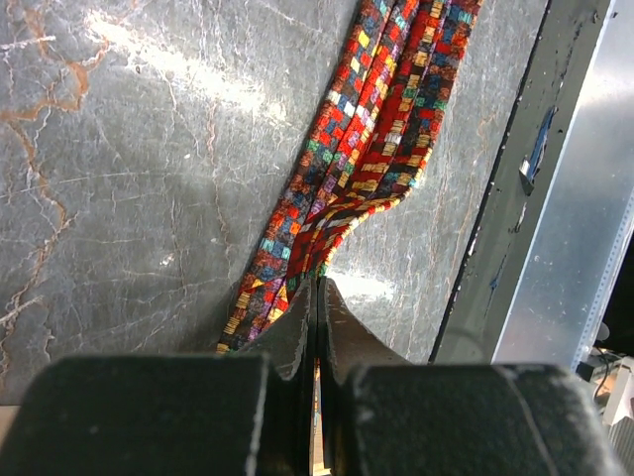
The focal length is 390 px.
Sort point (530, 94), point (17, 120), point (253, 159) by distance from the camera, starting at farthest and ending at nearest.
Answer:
1. point (530, 94)
2. point (253, 159)
3. point (17, 120)

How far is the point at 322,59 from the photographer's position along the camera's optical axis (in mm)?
194

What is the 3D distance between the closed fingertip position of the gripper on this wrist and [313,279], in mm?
6

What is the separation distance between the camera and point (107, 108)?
0.140 meters

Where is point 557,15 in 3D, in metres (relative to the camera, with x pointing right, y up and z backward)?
(0.207, 0.197, -0.339)

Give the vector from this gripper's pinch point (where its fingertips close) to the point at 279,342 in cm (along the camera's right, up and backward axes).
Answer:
(-0.8, -0.4, 6.3)

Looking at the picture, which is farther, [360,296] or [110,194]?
[360,296]

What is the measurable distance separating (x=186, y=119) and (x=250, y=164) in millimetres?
35

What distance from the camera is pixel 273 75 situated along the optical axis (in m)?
0.179

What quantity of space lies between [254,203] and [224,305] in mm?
52

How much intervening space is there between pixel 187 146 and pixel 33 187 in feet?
0.185

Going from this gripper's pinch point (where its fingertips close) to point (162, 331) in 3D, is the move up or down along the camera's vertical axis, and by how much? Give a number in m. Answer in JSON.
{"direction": "down", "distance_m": 0.023}

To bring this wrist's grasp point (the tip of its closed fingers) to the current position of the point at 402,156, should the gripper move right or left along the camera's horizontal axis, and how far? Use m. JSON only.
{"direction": "right", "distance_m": 0.044}

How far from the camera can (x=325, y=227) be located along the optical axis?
0.569ft

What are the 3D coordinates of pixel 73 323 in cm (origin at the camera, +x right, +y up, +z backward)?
(-9.7, -3.3, -15.0)

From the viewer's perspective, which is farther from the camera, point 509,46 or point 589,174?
point 589,174

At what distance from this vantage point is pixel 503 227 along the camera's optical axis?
36.6 cm

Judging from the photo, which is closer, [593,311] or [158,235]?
[158,235]

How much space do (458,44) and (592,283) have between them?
563 mm

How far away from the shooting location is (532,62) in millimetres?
331

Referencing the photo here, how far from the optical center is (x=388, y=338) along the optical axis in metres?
0.291

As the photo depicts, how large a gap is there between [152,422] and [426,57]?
23.0 centimetres

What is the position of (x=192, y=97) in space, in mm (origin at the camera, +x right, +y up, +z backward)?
(-53, 58, -158)

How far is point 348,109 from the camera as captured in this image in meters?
0.206

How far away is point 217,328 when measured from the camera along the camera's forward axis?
193 millimetres

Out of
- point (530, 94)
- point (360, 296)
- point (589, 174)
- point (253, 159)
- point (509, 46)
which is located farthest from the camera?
point (589, 174)

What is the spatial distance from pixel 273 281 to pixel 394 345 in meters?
0.142
